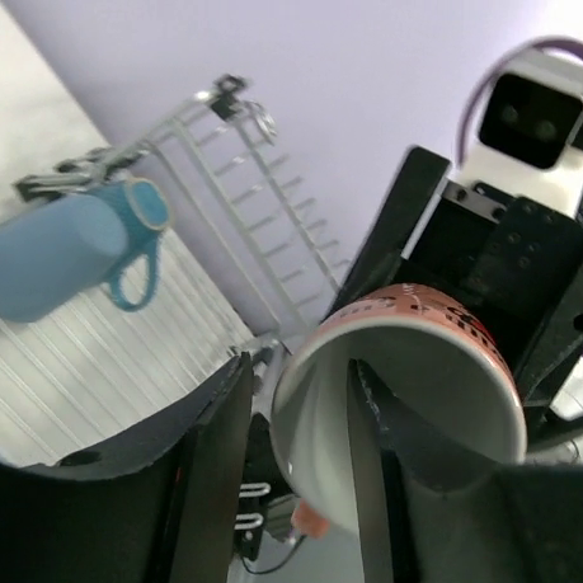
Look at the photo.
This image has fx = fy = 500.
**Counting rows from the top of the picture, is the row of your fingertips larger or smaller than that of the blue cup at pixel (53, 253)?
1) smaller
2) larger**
2

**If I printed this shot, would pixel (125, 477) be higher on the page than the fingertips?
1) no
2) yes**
1

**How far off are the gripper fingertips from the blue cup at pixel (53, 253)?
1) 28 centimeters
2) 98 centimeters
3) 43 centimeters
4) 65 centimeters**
1

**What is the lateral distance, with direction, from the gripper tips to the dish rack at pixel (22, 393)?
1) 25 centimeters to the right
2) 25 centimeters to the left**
2

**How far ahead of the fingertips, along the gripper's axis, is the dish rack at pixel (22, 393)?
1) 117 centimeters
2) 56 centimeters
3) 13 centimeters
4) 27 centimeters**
3

